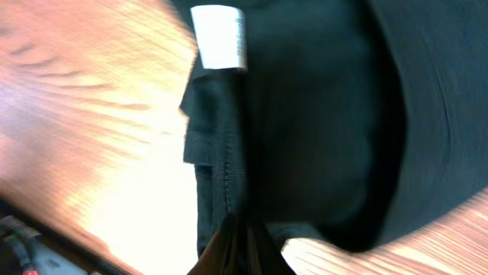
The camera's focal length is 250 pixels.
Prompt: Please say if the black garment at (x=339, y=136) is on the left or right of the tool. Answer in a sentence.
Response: To line up with the black garment at (x=339, y=136), the gripper must shift right.

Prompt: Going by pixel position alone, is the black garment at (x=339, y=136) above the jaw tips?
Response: Yes.

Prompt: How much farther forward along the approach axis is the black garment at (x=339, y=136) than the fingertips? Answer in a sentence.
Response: Ignoring sideways offset, the black garment at (x=339, y=136) is ahead of the fingertips along the gripper's axis by 11.7 cm.

